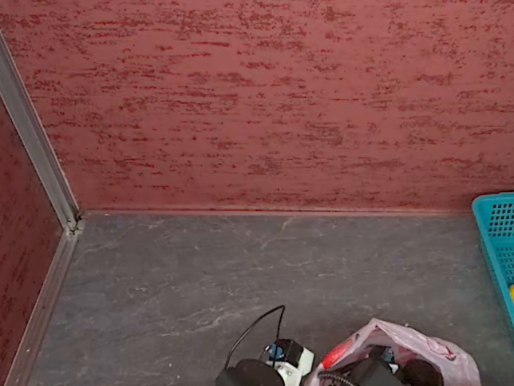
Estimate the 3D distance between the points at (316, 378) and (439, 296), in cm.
46.6
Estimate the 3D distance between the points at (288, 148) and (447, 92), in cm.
31.6
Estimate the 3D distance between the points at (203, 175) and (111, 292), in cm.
29.8
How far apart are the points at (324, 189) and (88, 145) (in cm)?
47.6
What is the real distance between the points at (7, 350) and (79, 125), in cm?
43.6
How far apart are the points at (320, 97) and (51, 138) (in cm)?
53.6
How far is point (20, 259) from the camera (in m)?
1.089
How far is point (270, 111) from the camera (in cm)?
106.8
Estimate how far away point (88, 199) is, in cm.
125.4
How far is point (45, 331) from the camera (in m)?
1.069
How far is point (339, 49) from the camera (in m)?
0.973
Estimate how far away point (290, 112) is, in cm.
107.1
